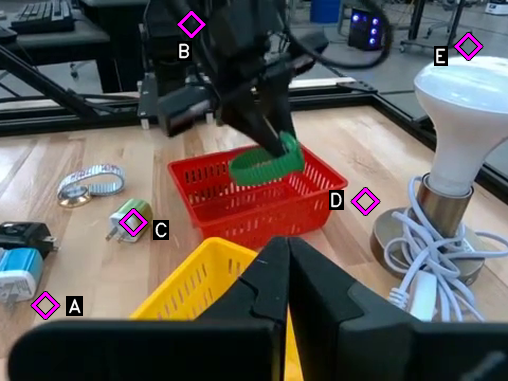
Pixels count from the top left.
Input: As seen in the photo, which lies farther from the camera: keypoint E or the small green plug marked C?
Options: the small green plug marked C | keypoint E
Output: keypoint E
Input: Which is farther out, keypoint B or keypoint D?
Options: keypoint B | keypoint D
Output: keypoint D
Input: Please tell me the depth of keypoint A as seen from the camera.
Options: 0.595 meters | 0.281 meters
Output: 0.281 meters
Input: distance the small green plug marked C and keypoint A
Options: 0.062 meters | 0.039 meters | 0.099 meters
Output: 0.099 meters
